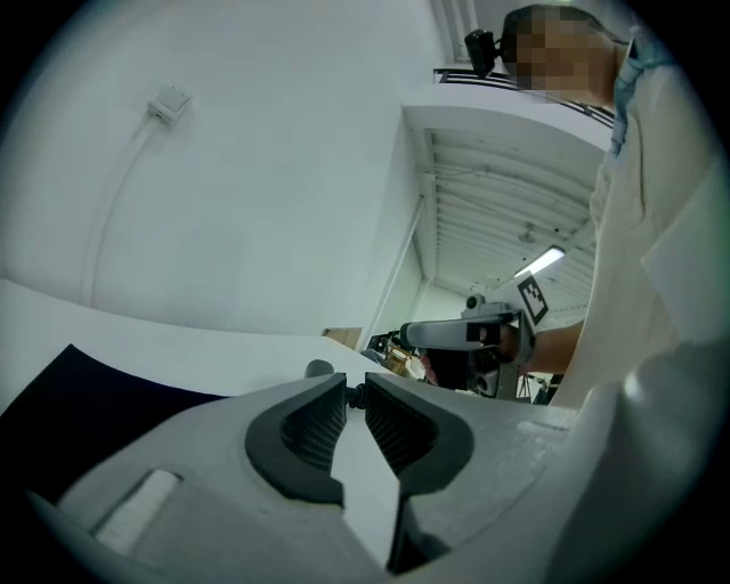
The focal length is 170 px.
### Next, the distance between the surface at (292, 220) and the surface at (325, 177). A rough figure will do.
It comes to 260 millimeters.

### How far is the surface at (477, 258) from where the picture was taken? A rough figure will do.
It's about 2887 millimeters away.

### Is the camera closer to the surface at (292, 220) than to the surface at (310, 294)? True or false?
True.

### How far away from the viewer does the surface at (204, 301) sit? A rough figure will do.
The depth is 420 millimeters.

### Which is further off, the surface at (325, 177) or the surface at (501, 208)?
The surface at (501, 208) is the more distant one.

